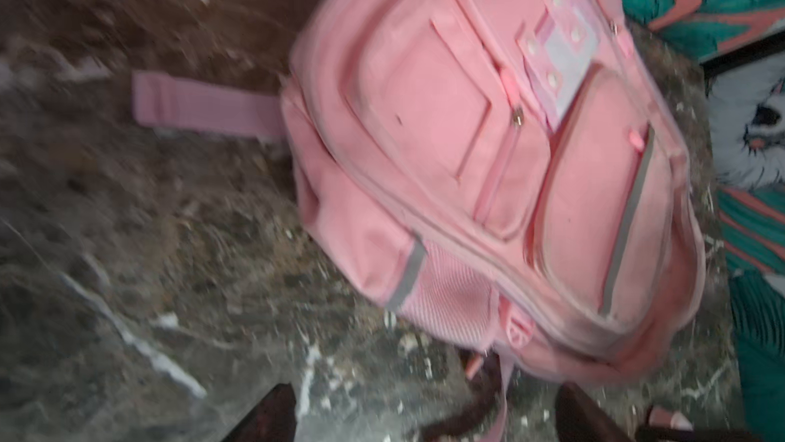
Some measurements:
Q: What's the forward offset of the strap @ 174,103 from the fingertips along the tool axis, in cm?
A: 13.1
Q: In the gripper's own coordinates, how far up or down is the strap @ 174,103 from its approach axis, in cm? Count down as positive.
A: -5.3
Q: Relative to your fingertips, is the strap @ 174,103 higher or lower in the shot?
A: higher
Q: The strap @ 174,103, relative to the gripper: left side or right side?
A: left
